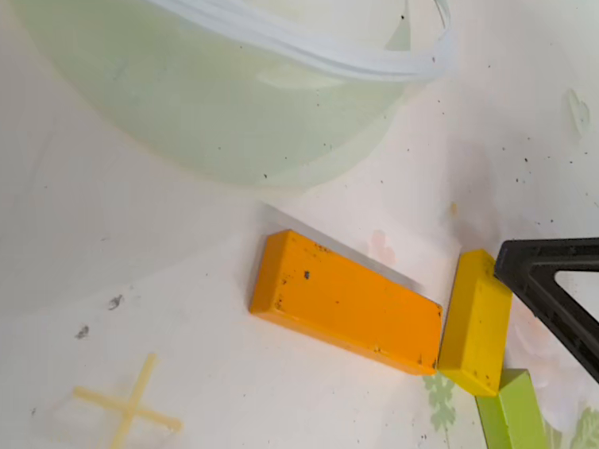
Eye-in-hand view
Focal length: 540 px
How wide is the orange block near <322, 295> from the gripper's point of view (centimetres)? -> 2.9 centimetres
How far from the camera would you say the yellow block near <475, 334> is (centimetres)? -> 24.6 centimetres
